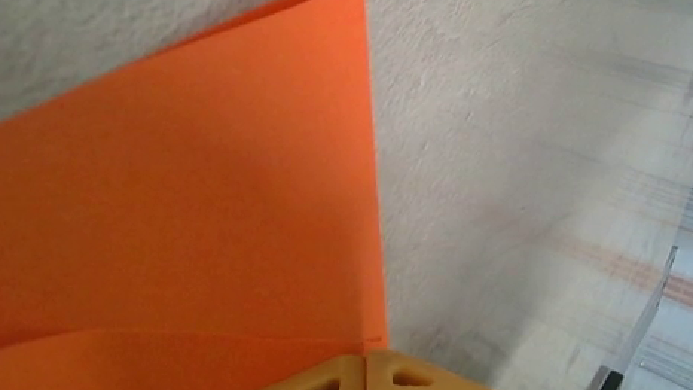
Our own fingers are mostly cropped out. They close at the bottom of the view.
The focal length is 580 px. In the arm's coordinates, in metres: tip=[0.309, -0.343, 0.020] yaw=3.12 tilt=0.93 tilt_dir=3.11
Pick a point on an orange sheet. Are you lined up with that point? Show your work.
Orange sheet: pixel (176, 219)
Going straight down, the gripper lands at: (339, 363)
Offset right in the image: about -0.026 m
Offset up in the image: about 0.041 m
Image right, in the arm's axes = (cos(yaw), sin(yaw)) = (cos(3.12), sin(3.12)) = (-1.000, 0.022)
Image up, in the arm's axes = (-sin(yaw), cos(yaw)) = (-0.022, -1.000)
Move = offset right * image right + offset up * image up = -0.026 * (-1.000, 0.022) + 0.041 * (-0.022, -1.000) = (0.025, -0.042) m
Target = tip + move = (0.309, -0.343) + (0.025, -0.042) = (0.334, -0.385) m
Distance to move = sqrt(0.025^2 + (-0.042)^2) = 0.049 m
Lined up (within 0.02 m)? 0.049 >= 0.02, so no
